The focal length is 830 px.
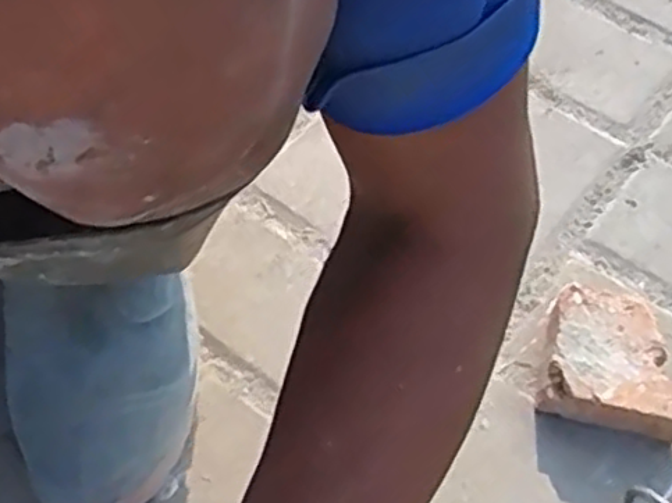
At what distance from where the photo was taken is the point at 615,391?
0.480 metres

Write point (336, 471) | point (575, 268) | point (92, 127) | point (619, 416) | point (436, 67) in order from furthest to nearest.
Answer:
1. point (575, 268)
2. point (619, 416)
3. point (336, 471)
4. point (436, 67)
5. point (92, 127)

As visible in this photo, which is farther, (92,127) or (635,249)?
(635,249)

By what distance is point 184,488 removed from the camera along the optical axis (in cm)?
50.2

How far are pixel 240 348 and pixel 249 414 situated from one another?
4.5cm

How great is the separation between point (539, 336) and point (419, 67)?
0.322 meters

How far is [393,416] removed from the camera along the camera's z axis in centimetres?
29.8

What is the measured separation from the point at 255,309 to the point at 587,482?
236 millimetres

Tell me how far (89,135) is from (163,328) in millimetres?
356

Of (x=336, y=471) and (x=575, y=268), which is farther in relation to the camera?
(x=575, y=268)

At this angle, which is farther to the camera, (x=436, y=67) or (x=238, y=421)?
(x=238, y=421)

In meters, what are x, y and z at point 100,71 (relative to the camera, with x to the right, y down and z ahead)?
(-0.041, -0.032, 0.147)

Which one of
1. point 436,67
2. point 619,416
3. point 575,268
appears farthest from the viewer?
point 575,268

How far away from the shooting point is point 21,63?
0.474 ft

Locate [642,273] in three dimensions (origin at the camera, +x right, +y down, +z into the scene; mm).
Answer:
(208, 15, 563)

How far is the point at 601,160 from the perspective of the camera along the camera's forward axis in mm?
609

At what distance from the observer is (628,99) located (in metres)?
0.640

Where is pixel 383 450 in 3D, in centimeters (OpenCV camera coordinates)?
(1.7, 7.2, 29.9)

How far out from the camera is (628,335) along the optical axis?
0.498 m

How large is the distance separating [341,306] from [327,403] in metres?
0.037

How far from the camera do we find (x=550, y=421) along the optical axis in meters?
0.509

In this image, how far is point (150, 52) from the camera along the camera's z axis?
148 millimetres
